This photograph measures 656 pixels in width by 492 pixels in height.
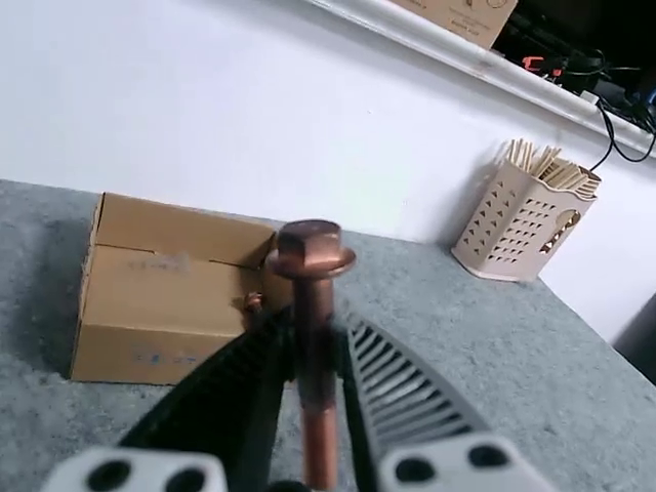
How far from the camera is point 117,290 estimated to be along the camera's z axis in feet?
1.170

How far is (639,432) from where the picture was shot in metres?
0.468

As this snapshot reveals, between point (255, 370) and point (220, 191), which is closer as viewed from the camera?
point (255, 370)

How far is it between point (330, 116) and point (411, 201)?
18.0 centimetres

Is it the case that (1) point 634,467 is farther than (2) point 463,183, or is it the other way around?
(2) point 463,183

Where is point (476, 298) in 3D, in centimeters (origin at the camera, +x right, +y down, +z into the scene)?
(18.8, 6.8, 58.7)

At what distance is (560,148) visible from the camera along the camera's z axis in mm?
673

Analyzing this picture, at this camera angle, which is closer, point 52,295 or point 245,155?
point 52,295

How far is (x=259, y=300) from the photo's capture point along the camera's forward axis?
38.8 centimetres

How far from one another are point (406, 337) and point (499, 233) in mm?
246

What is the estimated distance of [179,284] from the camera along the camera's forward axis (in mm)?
390

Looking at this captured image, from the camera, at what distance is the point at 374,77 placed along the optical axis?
0.511 metres

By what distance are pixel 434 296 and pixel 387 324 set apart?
0.110 m

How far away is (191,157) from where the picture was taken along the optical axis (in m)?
0.483

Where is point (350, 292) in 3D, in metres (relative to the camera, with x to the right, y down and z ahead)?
(0.024, 0.050, 0.487)

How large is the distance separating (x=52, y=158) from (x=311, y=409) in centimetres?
41.6

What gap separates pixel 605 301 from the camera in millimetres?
906

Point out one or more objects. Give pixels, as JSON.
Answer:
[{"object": "copper bolt", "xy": [311, 257]}]
